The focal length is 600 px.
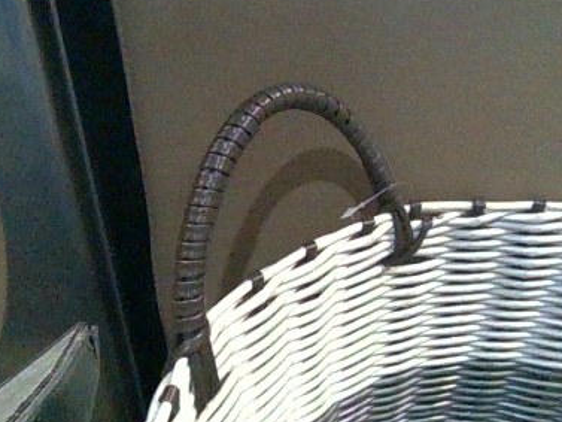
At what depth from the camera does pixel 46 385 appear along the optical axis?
82mm

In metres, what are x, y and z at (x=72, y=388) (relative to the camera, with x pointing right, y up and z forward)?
(-0.031, -0.027, 0.089)

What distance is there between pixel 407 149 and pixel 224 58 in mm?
104

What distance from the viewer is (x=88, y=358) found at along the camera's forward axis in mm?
96

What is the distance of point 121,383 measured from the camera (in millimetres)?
367

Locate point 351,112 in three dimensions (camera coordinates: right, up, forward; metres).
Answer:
(0.033, 0.046, 0.278)

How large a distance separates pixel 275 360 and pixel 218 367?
0.156 ft

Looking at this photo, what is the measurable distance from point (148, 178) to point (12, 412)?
0.843 ft

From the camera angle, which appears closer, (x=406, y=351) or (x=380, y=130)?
(x=380, y=130)

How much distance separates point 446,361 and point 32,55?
0.937 feet

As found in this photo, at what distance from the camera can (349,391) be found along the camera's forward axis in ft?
1.130

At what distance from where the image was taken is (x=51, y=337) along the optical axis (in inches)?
13.45

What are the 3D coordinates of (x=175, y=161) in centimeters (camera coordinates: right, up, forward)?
(-5.7, 2.6, 31.7)

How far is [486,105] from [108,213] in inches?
8.32

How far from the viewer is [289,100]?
0.800 ft

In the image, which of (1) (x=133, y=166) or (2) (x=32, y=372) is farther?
(1) (x=133, y=166)

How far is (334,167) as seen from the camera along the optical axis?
0.319 m

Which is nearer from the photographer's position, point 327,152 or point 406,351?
point 327,152

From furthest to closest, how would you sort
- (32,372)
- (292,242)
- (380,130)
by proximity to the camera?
(292,242), (380,130), (32,372)

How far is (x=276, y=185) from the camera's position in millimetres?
324

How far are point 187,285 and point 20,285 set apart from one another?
0.156 m

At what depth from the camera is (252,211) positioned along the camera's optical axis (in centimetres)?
33.2

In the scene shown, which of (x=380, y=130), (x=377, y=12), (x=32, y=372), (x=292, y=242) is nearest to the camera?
(x=32, y=372)
